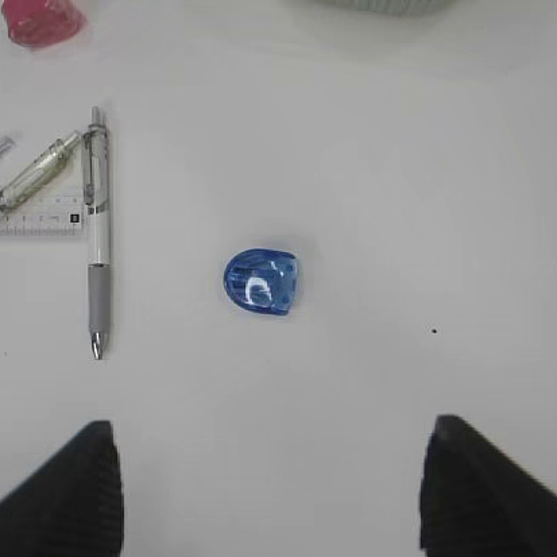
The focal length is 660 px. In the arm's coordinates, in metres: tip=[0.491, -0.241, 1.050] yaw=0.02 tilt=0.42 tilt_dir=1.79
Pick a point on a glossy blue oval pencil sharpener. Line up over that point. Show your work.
Glossy blue oval pencil sharpener: pixel (260, 279)
Where the gripper would land: (300, 335)
Offset right in the image ~ -0.021 m
Offset up in the image ~ 0.032 m
Image right, in the arm's axes = (cos(yaw), sin(yaw)) = (cos(0.02), sin(0.02)) = (1.000, 0.020)
Image up, in the arm's axes = (-sin(yaw), cos(yaw)) = (-0.020, 1.000)
Move = offset right * image right + offset up * image up = -0.021 * (1.000, 0.020) + 0.032 * (-0.020, 1.000) = (-0.022, 0.032) m
Target = tip + move = (0.491, -0.241) + (-0.022, 0.032) = (0.469, -0.209) m
Distance to move = sqrt((-0.022)**2 + 0.032**2) = 0.039 m
Lined up before the move (within 0.02 m)? 0.039 >= 0.02, so no
